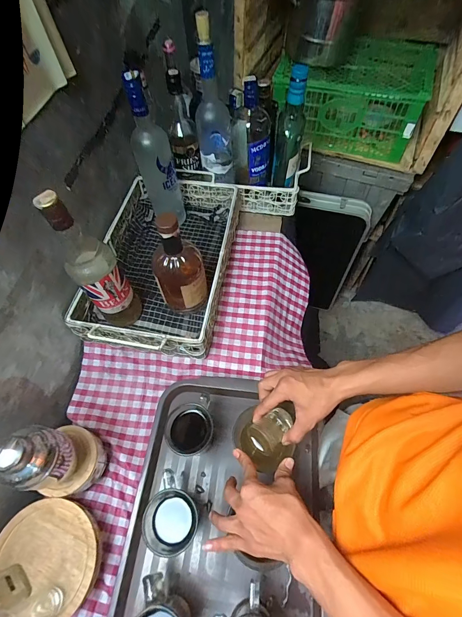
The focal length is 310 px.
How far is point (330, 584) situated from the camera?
0.292m

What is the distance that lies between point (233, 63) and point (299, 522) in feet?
3.532

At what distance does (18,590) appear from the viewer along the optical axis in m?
0.411

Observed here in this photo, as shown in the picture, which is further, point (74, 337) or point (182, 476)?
point (74, 337)

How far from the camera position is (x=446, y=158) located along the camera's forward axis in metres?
0.882

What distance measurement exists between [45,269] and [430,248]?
1152 millimetres

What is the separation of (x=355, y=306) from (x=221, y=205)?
0.971 m

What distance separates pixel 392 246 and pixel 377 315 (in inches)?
14.19

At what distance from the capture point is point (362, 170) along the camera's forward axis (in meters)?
0.953

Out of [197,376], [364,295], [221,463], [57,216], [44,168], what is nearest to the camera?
[57,216]

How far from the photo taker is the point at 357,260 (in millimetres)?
1316

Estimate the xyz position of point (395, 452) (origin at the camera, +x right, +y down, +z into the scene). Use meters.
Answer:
(0.181, 0.159, 0.343)

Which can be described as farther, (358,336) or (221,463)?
(358,336)

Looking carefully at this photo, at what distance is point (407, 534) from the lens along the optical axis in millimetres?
281

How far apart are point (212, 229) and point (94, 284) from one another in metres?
0.348

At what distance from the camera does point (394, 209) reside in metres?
1.057

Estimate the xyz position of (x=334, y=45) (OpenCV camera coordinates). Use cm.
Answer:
(27.9, -71.1, 84.2)

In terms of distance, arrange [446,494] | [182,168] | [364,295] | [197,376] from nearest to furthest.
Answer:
[446,494] < [197,376] < [182,168] < [364,295]

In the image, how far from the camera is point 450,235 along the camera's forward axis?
1028 mm

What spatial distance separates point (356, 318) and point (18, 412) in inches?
52.22

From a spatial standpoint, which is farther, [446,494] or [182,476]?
[182,476]

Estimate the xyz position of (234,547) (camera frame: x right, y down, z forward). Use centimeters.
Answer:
(0.4, 29.3, 38.3)

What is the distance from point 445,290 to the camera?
1.199 m
